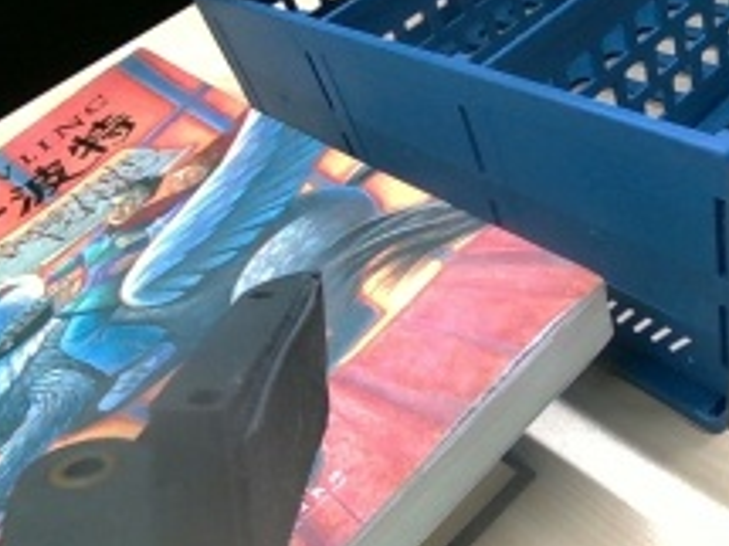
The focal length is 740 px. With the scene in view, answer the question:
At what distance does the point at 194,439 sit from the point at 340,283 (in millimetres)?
116

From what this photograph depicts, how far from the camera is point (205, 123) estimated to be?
0.874 ft

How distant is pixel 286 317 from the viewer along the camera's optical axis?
0.09 metres

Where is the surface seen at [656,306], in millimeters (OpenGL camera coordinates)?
(80, -9, -194)

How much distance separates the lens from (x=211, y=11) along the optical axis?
32.4 centimetres

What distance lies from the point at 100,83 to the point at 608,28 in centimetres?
20.2

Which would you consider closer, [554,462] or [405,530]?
[405,530]

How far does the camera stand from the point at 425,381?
15.4 centimetres

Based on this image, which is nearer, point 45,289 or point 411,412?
point 411,412

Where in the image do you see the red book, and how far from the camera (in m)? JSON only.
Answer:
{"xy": [86, 293], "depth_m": 0.226}

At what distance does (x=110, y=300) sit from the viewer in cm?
21.9

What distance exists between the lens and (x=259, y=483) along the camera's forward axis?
0.07m

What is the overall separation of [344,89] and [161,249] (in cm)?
8.5

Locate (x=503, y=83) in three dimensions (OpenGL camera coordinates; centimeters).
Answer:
(3.5, 4.7, -18.1)

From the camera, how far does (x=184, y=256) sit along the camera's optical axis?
0.22 metres

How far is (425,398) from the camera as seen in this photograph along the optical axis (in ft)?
0.49

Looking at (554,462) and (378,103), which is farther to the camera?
(378,103)

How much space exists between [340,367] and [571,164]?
3.01 inches
